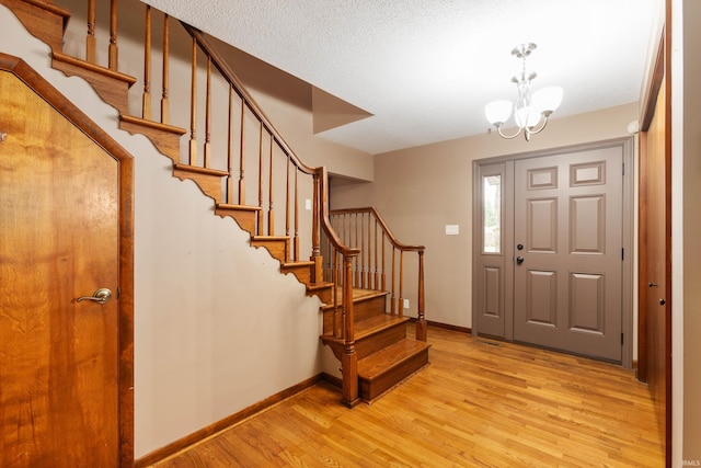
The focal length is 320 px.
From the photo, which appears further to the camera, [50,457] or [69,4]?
[69,4]

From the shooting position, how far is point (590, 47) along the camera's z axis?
79.4 inches

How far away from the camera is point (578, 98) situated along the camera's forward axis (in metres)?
2.75

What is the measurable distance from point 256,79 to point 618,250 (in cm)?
394

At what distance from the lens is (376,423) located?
6.70 ft

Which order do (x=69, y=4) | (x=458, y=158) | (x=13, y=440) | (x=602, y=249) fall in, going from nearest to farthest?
(x=13, y=440), (x=69, y=4), (x=602, y=249), (x=458, y=158)

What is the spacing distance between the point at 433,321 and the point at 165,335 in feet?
10.5

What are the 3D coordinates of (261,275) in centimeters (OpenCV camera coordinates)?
(-62, 29, 220)

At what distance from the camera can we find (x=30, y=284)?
4.47 ft

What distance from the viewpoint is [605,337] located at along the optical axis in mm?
3012

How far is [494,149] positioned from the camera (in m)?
3.56

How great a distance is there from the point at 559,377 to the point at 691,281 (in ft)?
7.02

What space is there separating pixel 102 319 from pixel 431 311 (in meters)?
3.48

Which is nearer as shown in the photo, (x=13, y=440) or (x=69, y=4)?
(x=13, y=440)

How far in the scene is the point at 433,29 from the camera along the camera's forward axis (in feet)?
6.06

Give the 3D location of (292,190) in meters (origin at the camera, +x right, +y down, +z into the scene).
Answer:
(-0.68, -0.52, 3.76)

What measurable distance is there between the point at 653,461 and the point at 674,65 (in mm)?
1946

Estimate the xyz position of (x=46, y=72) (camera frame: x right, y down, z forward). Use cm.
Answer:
(-132, -70, 138)

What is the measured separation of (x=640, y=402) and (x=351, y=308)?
219 cm

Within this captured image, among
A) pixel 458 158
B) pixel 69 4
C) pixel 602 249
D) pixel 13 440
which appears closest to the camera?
pixel 13 440

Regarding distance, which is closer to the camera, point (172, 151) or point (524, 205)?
point (172, 151)

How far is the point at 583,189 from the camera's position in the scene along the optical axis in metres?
3.10

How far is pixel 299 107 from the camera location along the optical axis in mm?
3711
